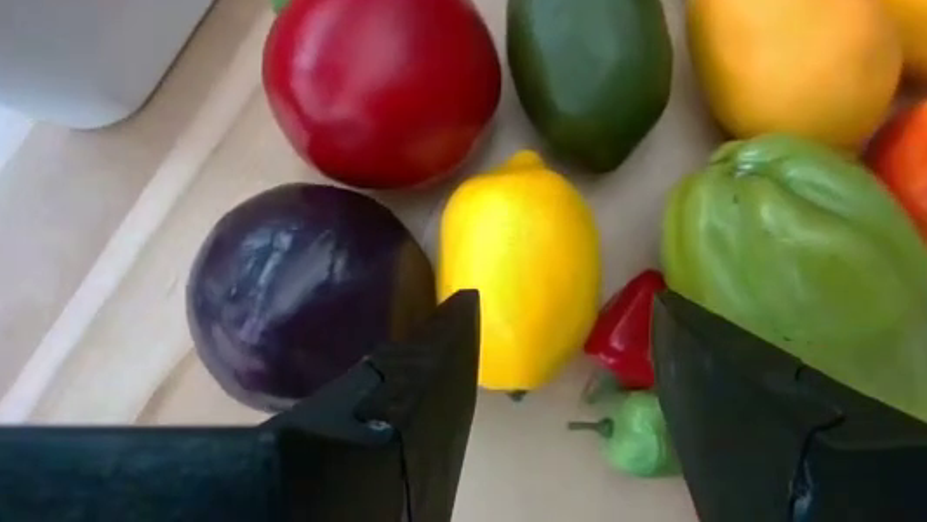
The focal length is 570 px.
> If the green pepper near <813, 260> and the yellow lemon exchange spots in this image, where does the yellow lemon sit relative to the green pepper near <813, 260>, right or left?
A. left
B. right
B
> Would shifting the red apple a little to the left in the picture bring it closer to the green pepper near <813, 260> there?
A. no
B. yes
A
> Using top-left origin pixel coordinates, which of the green pepper near <813, 260> or the red apple has the maximum vertical coordinate?
A. the red apple
B. the green pepper
B
